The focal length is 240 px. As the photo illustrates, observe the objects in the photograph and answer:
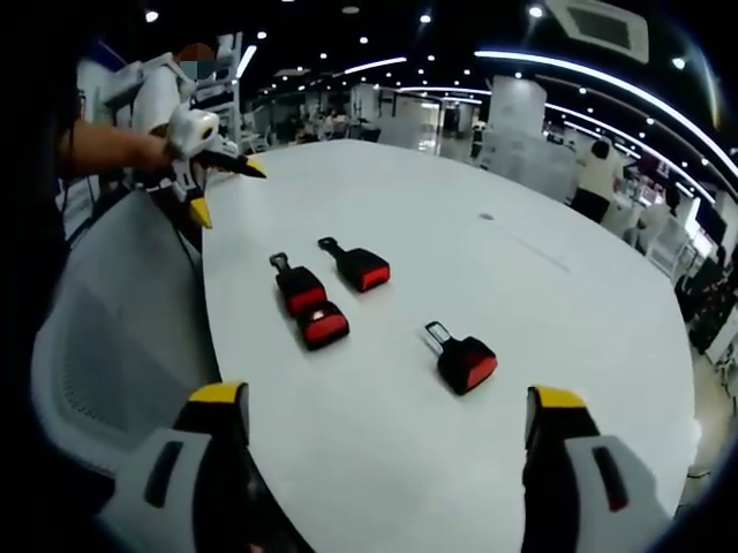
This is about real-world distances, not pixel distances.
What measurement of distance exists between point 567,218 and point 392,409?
880 mm

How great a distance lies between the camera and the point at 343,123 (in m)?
4.717

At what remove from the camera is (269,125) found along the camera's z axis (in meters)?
4.500

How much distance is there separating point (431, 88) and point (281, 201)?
20.356 ft

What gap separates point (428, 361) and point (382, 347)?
2.03 inches

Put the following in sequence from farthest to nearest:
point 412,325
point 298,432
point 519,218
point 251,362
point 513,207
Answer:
point 513,207 > point 519,218 > point 412,325 > point 251,362 > point 298,432

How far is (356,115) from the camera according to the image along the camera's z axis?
4957 mm

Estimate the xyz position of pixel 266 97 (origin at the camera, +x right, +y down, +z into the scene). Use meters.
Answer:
(-2.676, -4.495, 4.197)

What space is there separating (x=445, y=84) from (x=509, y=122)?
205.7cm

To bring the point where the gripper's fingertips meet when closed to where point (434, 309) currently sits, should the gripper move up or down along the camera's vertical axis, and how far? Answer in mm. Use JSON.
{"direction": "up", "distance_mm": 28}

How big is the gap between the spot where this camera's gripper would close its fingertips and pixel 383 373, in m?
0.109

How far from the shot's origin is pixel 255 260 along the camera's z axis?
0.370 m

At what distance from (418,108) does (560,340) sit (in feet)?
19.907

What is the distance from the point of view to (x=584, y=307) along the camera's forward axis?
0.310 meters

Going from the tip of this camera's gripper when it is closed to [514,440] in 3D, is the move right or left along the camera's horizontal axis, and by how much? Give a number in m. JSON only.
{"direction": "right", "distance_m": 0.126}

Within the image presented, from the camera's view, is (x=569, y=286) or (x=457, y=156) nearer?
(x=569, y=286)

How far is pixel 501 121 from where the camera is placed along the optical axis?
359.8cm

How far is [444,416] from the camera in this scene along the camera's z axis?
195 millimetres

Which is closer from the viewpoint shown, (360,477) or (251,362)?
(360,477)

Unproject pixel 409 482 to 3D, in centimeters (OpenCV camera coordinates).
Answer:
(2.6, 16.2, 14.7)

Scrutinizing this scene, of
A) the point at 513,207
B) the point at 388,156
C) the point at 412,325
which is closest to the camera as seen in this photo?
the point at 412,325

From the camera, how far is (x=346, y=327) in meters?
0.253

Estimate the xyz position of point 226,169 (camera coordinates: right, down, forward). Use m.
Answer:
(-0.240, -0.179, 0.305)

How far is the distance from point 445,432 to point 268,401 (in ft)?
0.548

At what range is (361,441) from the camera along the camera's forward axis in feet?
0.577

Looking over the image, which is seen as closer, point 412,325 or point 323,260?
point 412,325

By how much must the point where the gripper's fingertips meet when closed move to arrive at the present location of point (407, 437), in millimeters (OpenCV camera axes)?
(22, 72, 54)
